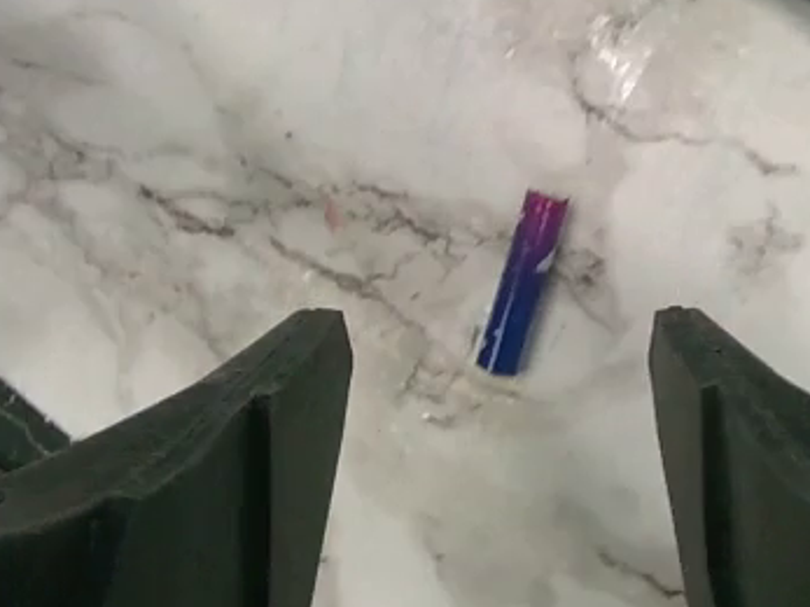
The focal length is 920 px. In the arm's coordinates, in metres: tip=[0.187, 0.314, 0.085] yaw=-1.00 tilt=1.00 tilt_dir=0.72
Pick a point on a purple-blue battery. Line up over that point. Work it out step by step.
Purple-blue battery: at (542, 213)
Spot straight below the gripper: (576, 328)
Offset right in the picture ≈ -0.006 m
Offset up in the picture ≈ 0.026 m
Picture right, in the arm's axes = (cos(yaw), sin(yaw)) = (cos(-1.00), sin(-1.00)) = (0.540, -0.841)
Picture up, in the arm's axes = (-sin(yaw), cos(yaw)) = (0.841, 0.540)
Move = offset right × picture right + offset up × picture up = -0.006 × (0.540, -0.841) + 0.026 × (0.841, 0.540) = (0.019, 0.019) m
New position = tip + move = (0.187, 0.314) + (0.019, 0.019) = (0.206, 0.333) m
Distance to move = √(0.019² + 0.019²) = 0.027 m
Lined up before moving (within 0.02 m)? 0.027 ≥ 0.02, so no
